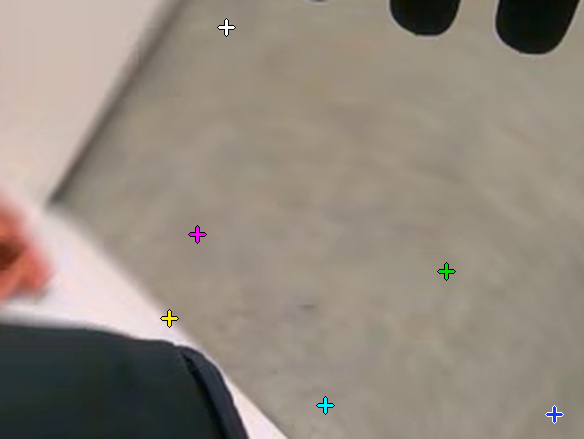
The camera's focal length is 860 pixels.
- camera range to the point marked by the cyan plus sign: 28 inches
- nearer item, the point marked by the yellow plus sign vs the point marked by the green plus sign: The point marked by the green plus sign
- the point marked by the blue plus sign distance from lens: 24 inches
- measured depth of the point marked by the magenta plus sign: 34 inches
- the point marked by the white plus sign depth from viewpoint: 36 inches
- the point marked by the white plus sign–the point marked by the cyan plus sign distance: 16 inches
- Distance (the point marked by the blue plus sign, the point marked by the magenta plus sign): 15 inches
